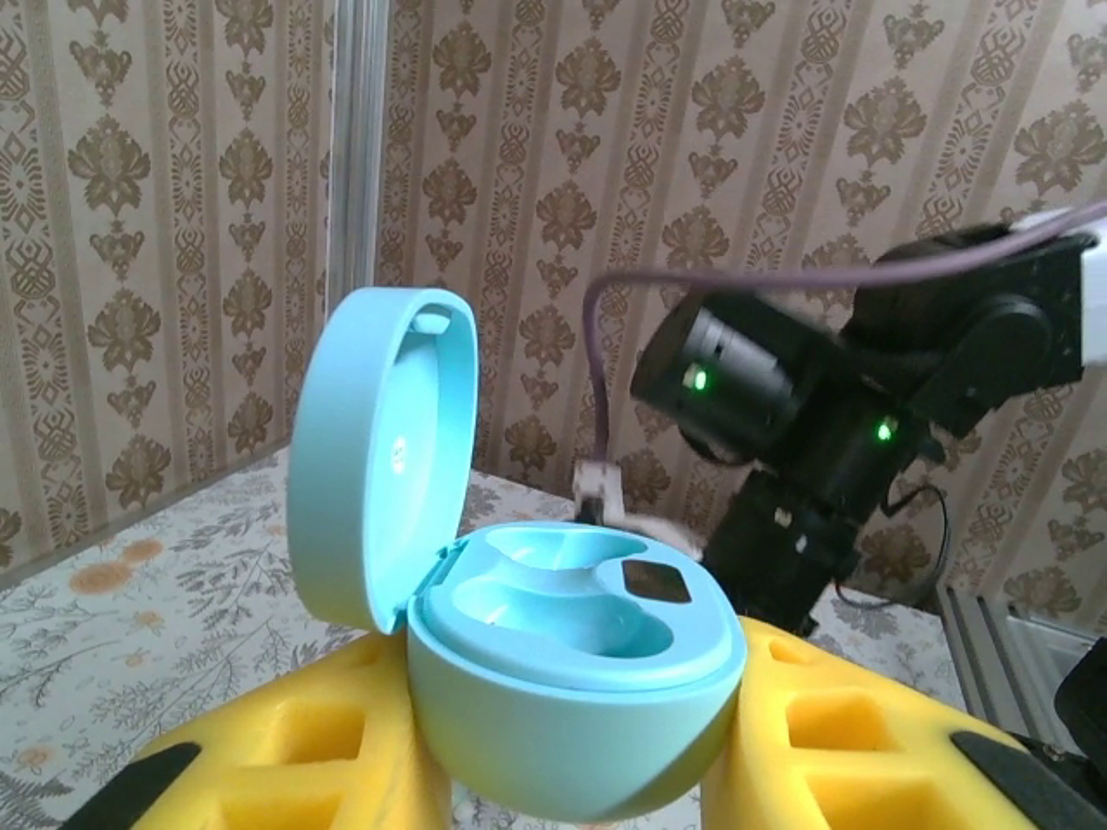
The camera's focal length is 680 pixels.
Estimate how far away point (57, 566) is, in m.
0.522
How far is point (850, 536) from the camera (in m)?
0.297
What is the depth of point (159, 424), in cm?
63.5
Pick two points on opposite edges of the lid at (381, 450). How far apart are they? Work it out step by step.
True size ≈ 3.8 cm
Endpoints: (352, 626), (408, 288)
Apparent size = √((408 − 352)² + (626 − 288)²) = 343 px
